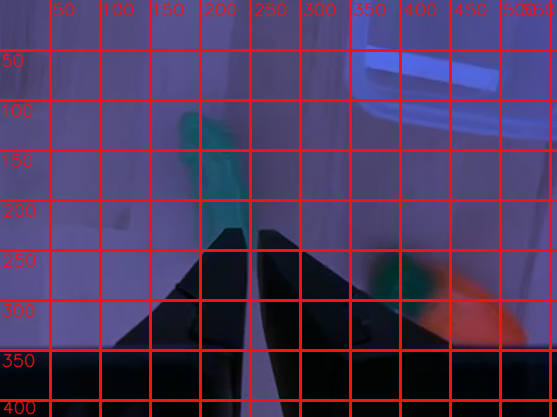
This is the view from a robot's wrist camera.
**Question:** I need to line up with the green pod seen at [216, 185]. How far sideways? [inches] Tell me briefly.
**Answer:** 0.3 inches left.

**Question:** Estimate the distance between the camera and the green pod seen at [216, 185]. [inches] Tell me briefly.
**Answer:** About 10.3 inches from the camera.

